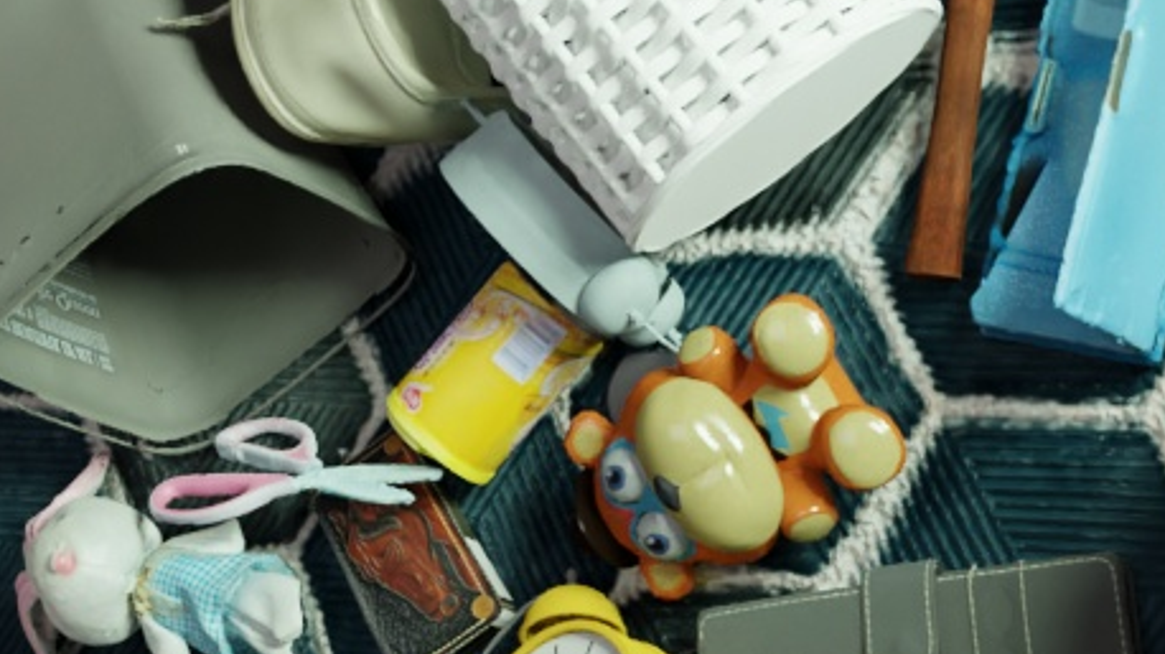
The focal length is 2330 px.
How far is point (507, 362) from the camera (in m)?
1.154
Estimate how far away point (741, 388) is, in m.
1.153
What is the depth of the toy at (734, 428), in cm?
110.3
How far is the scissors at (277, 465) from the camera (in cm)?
122.2
